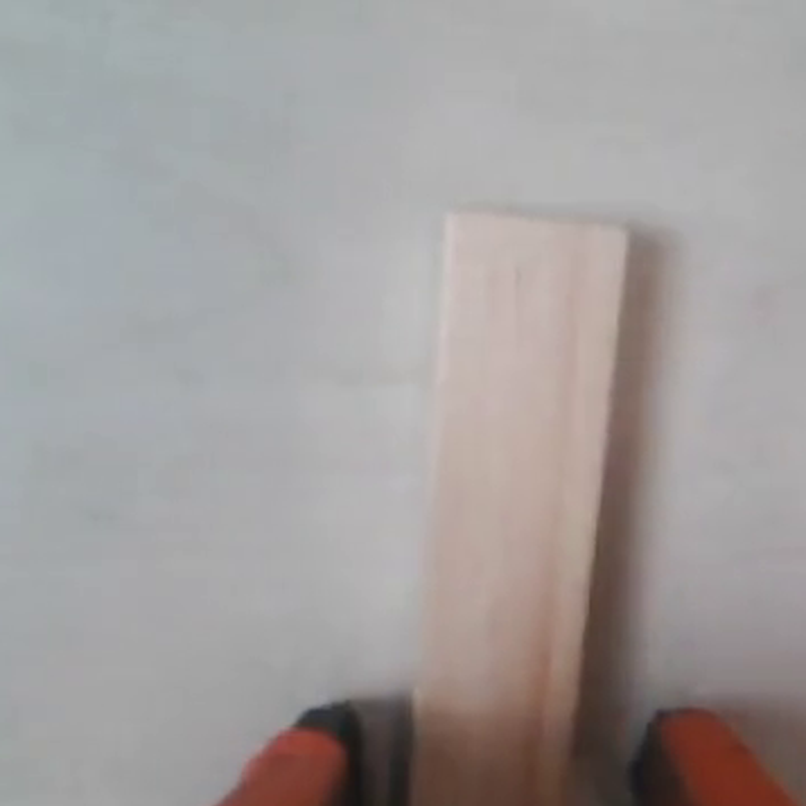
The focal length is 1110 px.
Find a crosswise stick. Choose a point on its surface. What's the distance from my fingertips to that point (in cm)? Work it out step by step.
Where the fingertips would meet: pixel (509, 790), depth ≈ 12.0 cm
Crosswise stick: pixel (533, 287), depth ≈ 10.3 cm
Ahead = object depth − fingertip depth = 10.3 − 12.0 = -1.7 cm
Right of the fingertips ≈ 0.2 cm
Down from the fingertips ≈ -5.1 cm
Straight-line distance = √(ahead² + right² + down²) = √((-1.7)² + 0.2² + (-5.1)²) = 5.4 cm
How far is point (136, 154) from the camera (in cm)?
10.9
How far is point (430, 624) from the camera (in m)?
0.108
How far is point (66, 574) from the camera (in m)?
0.118
